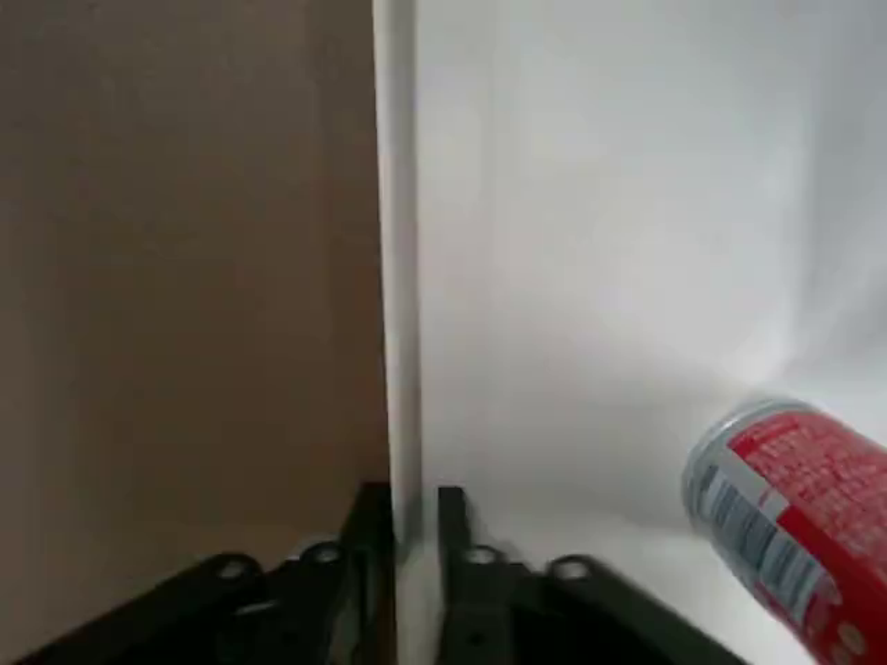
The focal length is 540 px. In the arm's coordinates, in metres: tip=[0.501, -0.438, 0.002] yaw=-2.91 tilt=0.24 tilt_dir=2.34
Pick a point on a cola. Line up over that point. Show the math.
Cola: at (785, 525)
Spot straight below the gripper: (417, 514)
Error right in the picture ≈ 0.078 m
Error up in the picture ≈ 0.022 m (measured in the arm's xy plane; from this camera angle, the point appears below the landing spot)
Picture right, in the arm's axes = (cos(yaw), sin(yaw)) = (cos(-2.91), sin(-2.91)) = (-0.973, -0.230)
Picture up, in the arm's axes = (-sin(yaw), cos(yaw)) = (0.230, -0.973)
Move = error right × picture right + error up × picture up = 0.078 × (-0.973, -0.230) + 0.022 × (0.230, -0.973) = (-0.071, -0.039) m
Goal = tip + move = (0.501, -0.438) + (-0.071, -0.039) = (0.430, -0.477) m
Distance to move = √((-0.071)² + (-0.039)²) = 0.081 m
Lined up before the move (within 0.02 m)? 0.081 ≥ 0.02, so no
